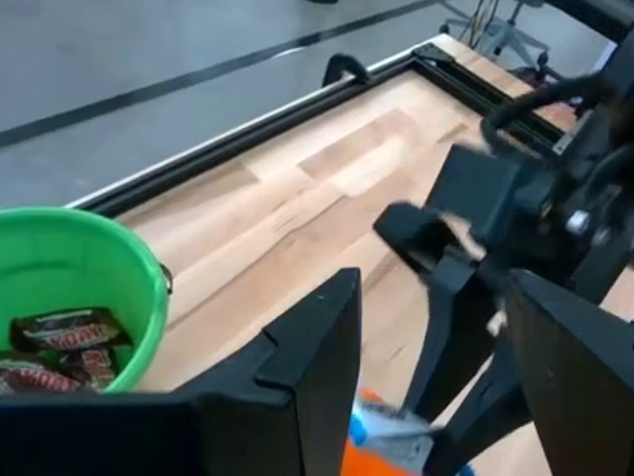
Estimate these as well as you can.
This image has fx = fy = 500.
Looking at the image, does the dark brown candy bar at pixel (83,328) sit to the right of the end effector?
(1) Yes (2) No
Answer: (2) No
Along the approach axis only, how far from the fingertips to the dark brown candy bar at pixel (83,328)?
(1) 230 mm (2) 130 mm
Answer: (1) 230 mm
